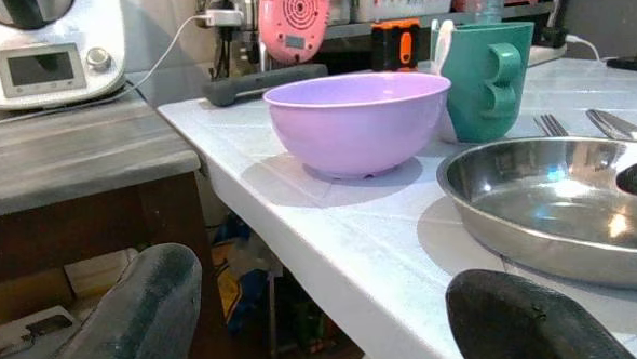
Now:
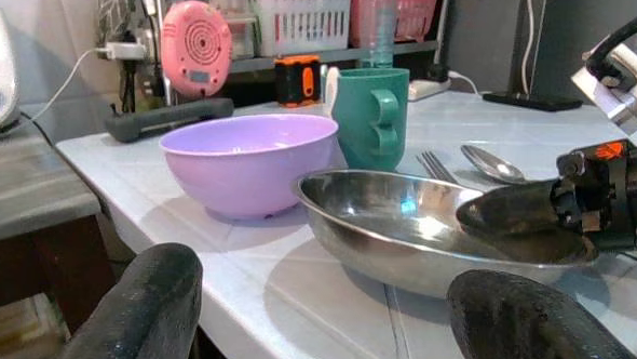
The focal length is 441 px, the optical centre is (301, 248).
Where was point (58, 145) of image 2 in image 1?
[160, 108]
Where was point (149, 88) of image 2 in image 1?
[245, 54]
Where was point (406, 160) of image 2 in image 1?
[520, 126]
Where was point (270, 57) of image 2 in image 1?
[366, 23]
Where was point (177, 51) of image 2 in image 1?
[275, 15]
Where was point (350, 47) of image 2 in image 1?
[452, 11]
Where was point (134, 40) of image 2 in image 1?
[232, 7]
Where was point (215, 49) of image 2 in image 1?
[312, 13]
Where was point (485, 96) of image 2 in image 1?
[609, 63]
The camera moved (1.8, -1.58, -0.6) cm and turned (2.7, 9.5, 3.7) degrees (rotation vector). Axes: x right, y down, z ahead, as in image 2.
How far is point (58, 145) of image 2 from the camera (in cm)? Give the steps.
Same point in image 1: (160, 108)
Lens distortion: small
With the camera's turn undone = (160, 108) rotated by (-2.7, -9.5, -3.7) degrees = (68, 134)
Shift in y = 134 - 145 = -11 px
Pixels from centre = 134 - 248 = -114 px
Depth = (focal length * move down - pixels from centre * move ahead) / shift = (441 * (-1.58) - (-114) * (-0.6)) / (-11) = (-696.78 - 68.4) / (-11) = -765.18 / (-11) = 69.6 cm
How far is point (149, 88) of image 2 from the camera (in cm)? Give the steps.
Same point in image 1: (245, 54)
Lens distortion: small
With the camera's turn undone = (245, 54) rotated by (-2.7, -9.5, -3.7) degrees = (158, 78)
Shift in y = 78 - 88 = -10 px
Pixels from centre = 78 - 248 = -170 px
Depth = (focal length * move down - pixels from centre * move ahead) / shift = (441 * (-1.58) - (-170) * (-0.6)) / (-10) = (-696.78 - 102) / (-10) = -798.78 / (-10) = 79.9 cm
